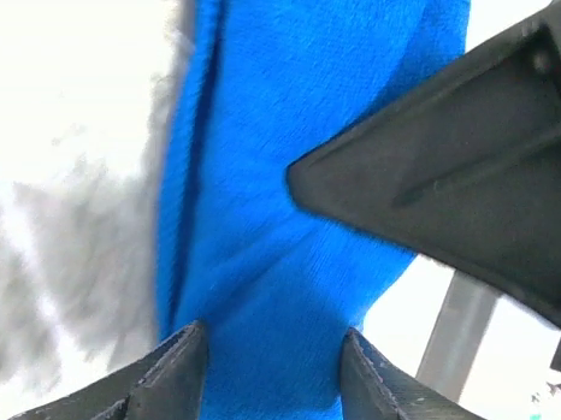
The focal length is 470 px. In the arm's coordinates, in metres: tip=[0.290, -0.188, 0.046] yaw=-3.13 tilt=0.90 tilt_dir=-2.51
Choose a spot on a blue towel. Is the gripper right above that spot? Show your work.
Blue towel: at (289, 63)
Going straight down, the gripper lands at: (271, 335)
Offset right in the image ≈ 0.009 m
Offset up in the image ≈ 0.079 m
Image right, in the arm's axes = (cos(yaw), sin(yaw)) = (cos(-3.13), sin(-3.13)) = (-1.000, -0.012)
Image up, in the arm's axes = (-sin(yaw), cos(yaw)) = (0.012, -1.000)
Move = offset right * image right + offset up * image up = 0.009 * (-1.000, -0.012) + 0.079 * (0.012, -1.000) = (-0.008, -0.079) m
Target = tip + move = (0.290, -0.188) + (-0.008, -0.079) = (0.282, -0.267) m
Distance to move = sqrt((-0.008)^2 + (-0.079)^2) = 0.079 m
Lined up (within 0.02 m)? 0.079 >= 0.02, so no
